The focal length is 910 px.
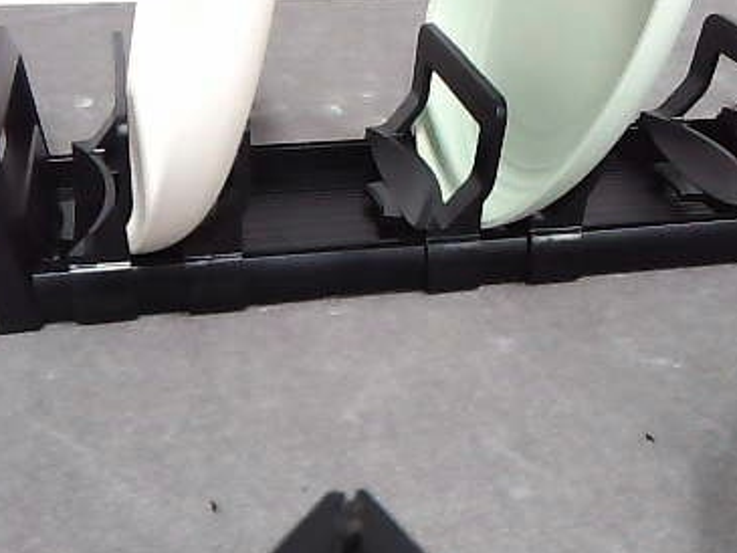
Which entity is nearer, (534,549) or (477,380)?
(534,549)

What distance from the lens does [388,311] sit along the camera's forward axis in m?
0.369

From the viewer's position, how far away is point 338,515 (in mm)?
117

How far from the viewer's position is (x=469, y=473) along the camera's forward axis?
11.50 inches

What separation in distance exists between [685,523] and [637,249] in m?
0.150

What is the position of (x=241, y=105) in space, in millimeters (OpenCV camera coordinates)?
(-40, -54, 294)

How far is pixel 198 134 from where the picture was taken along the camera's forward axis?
29.5cm

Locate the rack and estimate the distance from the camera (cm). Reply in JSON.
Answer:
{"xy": [291, 247], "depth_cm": 36.9}

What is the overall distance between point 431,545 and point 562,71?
0.214 metres

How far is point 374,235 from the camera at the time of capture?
0.418 meters

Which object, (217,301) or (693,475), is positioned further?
(217,301)

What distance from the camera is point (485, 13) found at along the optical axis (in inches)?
17.87

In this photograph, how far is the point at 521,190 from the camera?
1.219ft

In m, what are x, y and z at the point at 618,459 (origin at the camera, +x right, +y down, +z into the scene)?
(0.083, 0.060, 0.302)

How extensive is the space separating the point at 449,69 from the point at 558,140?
6.5 centimetres

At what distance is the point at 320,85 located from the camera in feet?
1.916

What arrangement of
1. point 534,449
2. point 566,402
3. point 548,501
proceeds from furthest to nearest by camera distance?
point 566,402
point 534,449
point 548,501

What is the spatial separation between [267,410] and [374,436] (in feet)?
0.127
